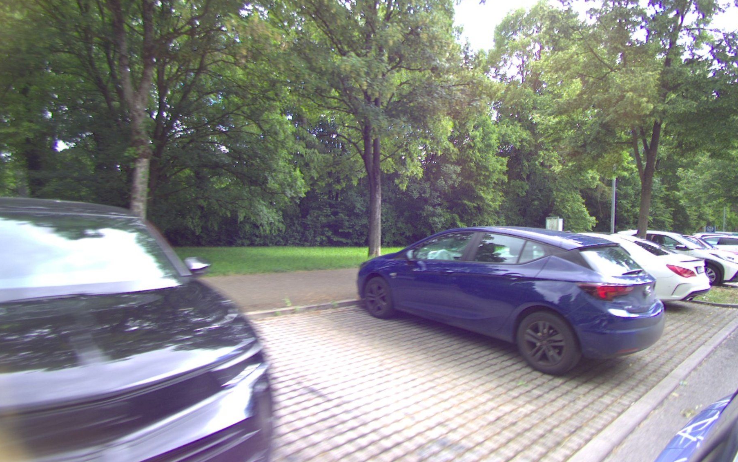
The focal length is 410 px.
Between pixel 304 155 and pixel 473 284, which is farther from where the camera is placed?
pixel 304 155

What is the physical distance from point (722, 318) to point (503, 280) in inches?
215

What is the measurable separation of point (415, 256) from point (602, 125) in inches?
280

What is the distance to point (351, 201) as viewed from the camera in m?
29.1

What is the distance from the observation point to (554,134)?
13042mm

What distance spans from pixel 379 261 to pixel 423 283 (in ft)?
3.44

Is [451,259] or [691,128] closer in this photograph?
[451,259]

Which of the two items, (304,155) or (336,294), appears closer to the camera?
(336,294)

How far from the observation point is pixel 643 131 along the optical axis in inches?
444

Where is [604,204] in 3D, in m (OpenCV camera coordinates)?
(21.86, -2.39, 37.72)

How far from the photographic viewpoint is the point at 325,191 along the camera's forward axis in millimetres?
31443

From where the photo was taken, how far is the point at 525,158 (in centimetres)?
3643

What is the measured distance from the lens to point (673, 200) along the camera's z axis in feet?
136

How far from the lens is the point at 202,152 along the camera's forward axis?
668 inches

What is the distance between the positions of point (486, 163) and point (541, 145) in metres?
13.5

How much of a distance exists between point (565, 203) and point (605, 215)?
26.7 ft

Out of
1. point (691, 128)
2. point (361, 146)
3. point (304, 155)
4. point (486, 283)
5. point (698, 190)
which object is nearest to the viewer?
point (486, 283)

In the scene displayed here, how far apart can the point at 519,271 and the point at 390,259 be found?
2090 mm

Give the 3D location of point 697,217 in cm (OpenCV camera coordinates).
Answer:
(3232, -125, 4014)

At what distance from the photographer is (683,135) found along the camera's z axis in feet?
33.3

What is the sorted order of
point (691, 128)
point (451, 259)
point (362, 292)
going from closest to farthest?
point (451, 259) → point (362, 292) → point (691, 128)

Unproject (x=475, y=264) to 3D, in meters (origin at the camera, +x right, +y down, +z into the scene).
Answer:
(1.30, 0.39, 4.96)

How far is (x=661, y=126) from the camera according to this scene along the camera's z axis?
10977 mm
